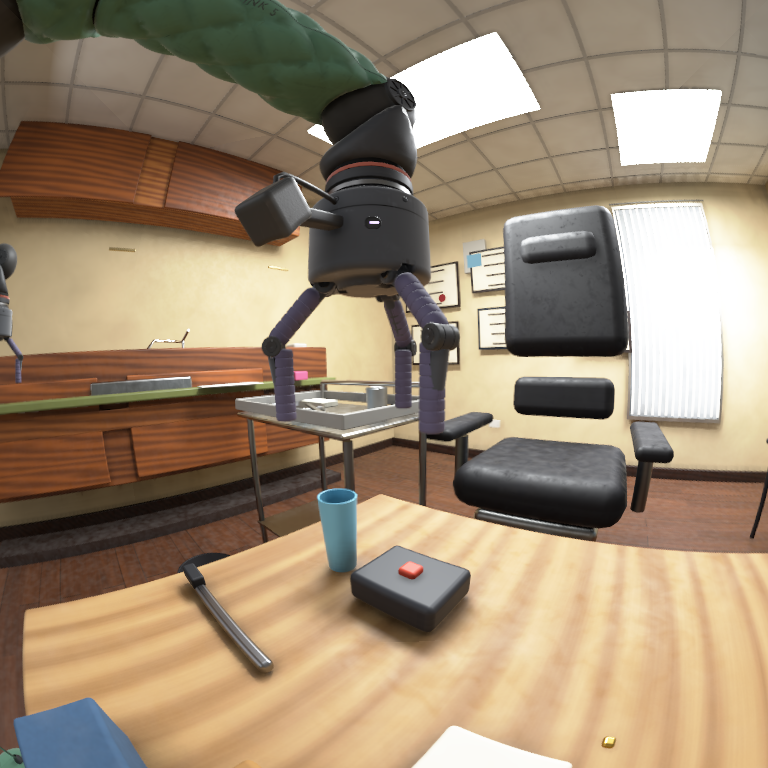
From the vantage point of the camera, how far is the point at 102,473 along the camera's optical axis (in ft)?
4.329

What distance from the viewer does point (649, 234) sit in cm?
199.4

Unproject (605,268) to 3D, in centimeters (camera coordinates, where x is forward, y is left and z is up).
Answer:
(117.9, -99.3, 51.8)

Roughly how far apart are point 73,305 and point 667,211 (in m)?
4.696

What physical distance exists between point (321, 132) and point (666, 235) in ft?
9.664

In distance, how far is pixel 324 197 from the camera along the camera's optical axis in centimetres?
16.6

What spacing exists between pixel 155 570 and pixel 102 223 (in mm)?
2254

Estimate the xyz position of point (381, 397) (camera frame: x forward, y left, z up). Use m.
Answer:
(1.094, 0.008, -0.045)

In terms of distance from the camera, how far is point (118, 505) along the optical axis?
1682 mm

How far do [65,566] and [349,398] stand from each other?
75.80 inches

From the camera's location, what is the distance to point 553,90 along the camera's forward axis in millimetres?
1224

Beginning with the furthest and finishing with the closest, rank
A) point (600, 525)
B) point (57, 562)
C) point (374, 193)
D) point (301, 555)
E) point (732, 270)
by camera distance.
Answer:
1. point (732, 270)
2. point (57, 562)
3. point (600, 525)
4. point (301, 555)
5. point (374, 193)

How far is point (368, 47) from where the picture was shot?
1049 mm

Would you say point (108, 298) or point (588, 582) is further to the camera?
point (108, 298)

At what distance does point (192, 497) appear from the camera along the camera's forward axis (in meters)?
2.127

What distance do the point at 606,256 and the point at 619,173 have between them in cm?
180.5

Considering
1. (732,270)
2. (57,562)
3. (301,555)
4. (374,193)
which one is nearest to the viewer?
(374,193)

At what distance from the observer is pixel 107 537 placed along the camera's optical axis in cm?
132.3

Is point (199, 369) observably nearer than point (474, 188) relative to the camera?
Yes

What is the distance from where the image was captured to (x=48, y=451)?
1.067 meters

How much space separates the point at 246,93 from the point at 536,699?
2.449 m

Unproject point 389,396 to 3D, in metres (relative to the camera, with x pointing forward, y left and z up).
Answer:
(1.266, -0.021, -0.048)

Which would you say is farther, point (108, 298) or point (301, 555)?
point (108, 298)
